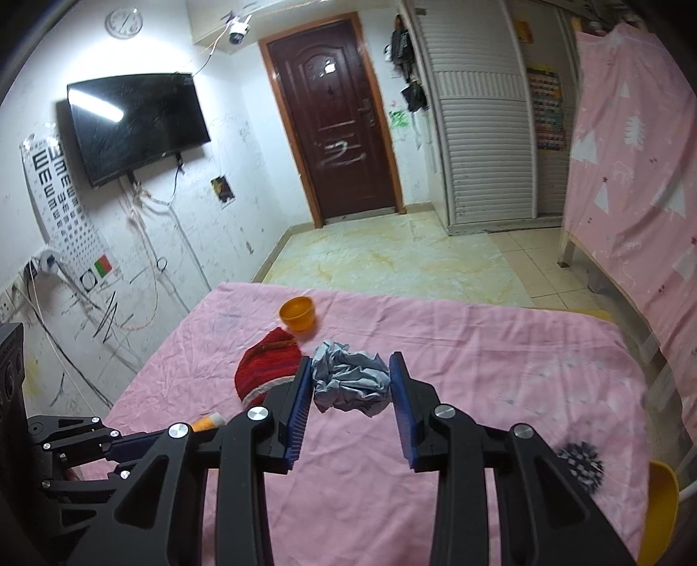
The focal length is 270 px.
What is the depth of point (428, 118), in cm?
148.2
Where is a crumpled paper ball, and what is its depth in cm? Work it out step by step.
Pixel: (348, 375)
Edges: (349, 411), (354, 351)
Span in the image = √((354 − 349)² + (411 − 351)²) = 60 px
Real span ≈ 2.6 cm
Distance from the camera = focal length × real span ÷ span in the image = 270 × 2.6 ÷ 60 = 11.7 cm
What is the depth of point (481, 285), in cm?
139.7
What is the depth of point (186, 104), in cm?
104.2
